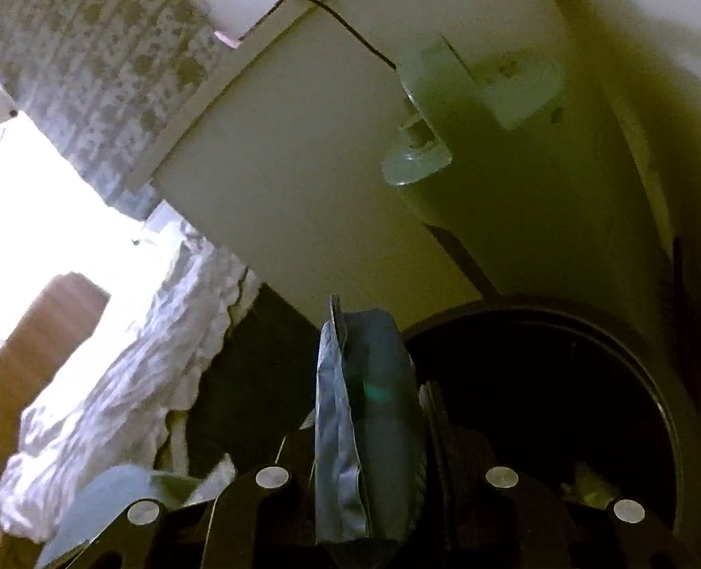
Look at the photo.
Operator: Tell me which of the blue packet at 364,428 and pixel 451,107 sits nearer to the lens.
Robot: the blue packet at 364,428
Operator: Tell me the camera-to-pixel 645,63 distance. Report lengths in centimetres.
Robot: 27.4 centimetres
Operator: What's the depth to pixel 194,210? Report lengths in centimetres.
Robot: 59.0 centimetres
